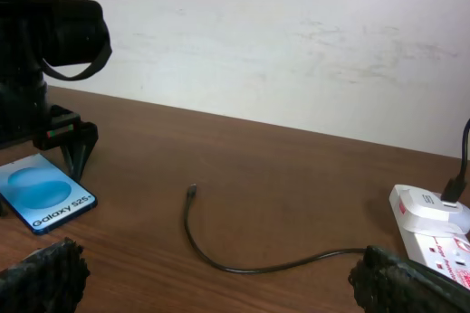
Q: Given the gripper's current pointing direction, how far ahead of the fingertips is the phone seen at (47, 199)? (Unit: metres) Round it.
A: roughly 0.23 metres
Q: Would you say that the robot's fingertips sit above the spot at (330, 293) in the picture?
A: yes
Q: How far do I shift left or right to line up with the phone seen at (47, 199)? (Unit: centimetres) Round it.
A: 22 centimetres left
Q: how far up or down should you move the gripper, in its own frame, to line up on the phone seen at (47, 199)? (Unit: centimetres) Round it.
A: 13 centimetres down
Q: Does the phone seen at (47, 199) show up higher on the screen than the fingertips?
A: yes
